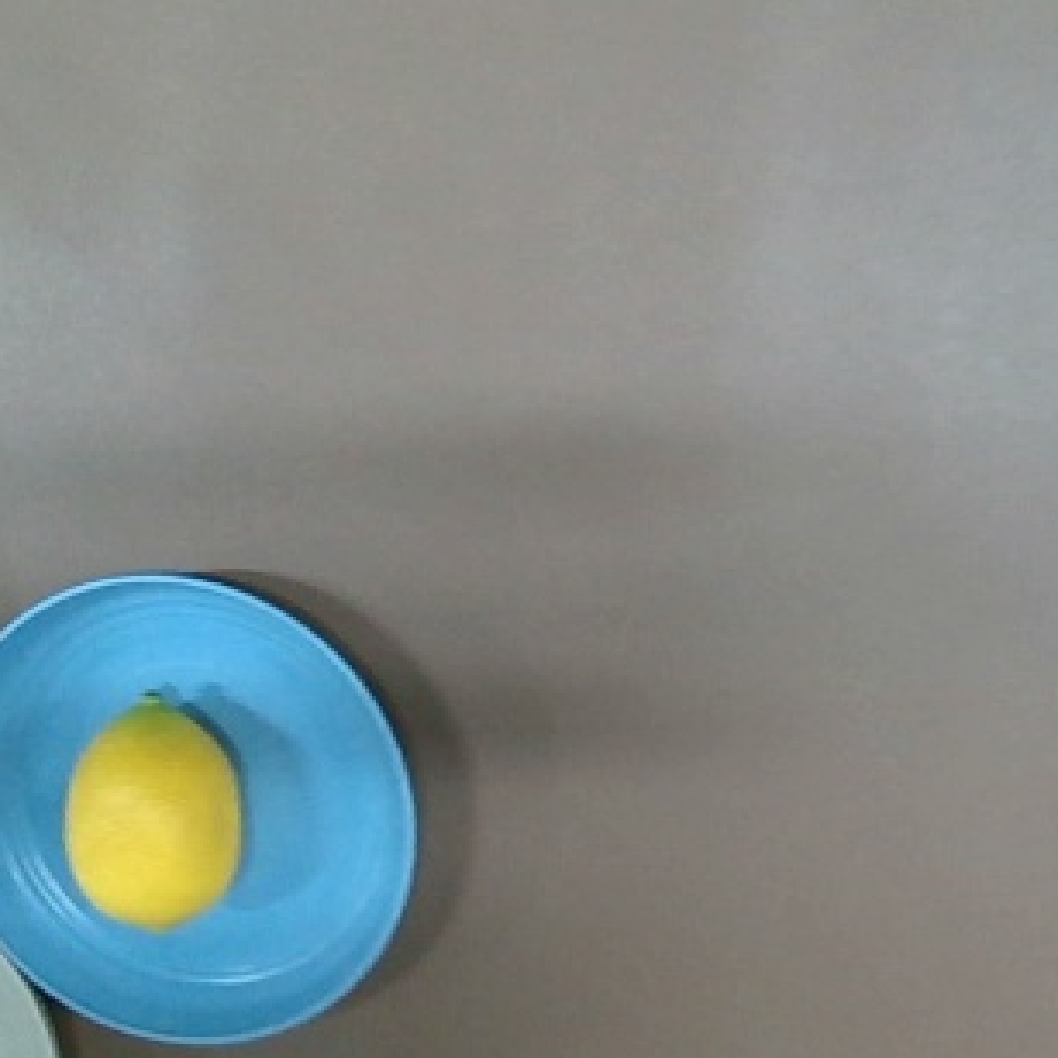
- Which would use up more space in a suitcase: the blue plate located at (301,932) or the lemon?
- the blue plate
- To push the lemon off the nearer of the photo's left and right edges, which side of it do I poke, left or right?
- right
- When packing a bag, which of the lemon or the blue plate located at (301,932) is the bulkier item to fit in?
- the blue plate
